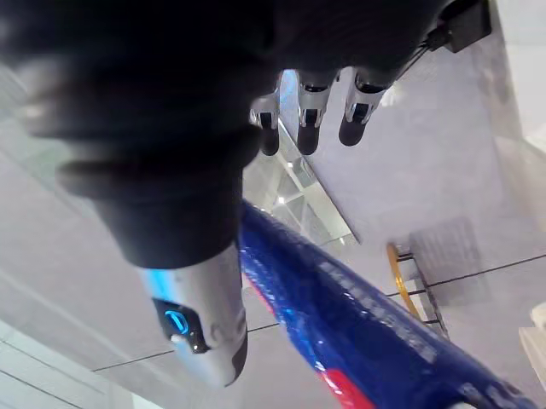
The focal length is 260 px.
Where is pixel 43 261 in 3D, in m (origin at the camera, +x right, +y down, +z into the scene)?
(-0.826, 0.178, 0.951)

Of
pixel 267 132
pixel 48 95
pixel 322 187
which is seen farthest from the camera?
pixel 322 187

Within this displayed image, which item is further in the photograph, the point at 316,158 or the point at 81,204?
the point at 81,204

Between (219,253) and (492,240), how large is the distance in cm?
75.0

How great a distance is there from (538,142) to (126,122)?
49.8 centimetres

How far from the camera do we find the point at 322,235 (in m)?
0.653

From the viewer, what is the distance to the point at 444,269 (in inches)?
25.89

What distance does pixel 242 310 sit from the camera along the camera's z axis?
8.4 centimetres

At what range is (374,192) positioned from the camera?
0.567m

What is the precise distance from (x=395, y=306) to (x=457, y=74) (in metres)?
0.513

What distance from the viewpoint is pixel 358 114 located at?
0.158 metres

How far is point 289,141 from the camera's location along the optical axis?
1.749 feet

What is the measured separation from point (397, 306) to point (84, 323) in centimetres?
146.5

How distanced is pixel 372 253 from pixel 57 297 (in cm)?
124.7

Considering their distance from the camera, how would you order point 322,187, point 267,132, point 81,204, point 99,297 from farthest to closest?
point 99,297 → point 81,204 → point 322,187 → point 267,132

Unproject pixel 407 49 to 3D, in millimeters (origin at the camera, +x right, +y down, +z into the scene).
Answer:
(39, -45, 70)

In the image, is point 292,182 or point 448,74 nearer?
point 448,74

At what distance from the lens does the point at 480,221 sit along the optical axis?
56.7 cm

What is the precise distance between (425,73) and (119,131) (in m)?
0.536

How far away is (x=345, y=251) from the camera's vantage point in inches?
26.43

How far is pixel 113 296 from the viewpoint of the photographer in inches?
39.69

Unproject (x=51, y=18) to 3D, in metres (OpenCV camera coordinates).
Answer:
(-0.033, -0.030, 0.039)

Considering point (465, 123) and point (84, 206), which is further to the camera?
point (84, 206)
